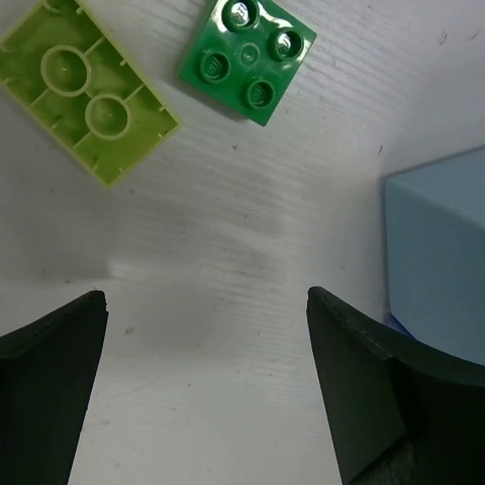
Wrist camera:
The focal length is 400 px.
Horizontal move in the image needed to bring the lime-green studded plastic brick at x=58, y=63 to the light blue bin at x=464, y=212: right.
Along the image's vertical axis, the light blue bin at x=464, y=212 is displaced from the lime-green studded plastic brick at x=58, y=63 in this direction: down.
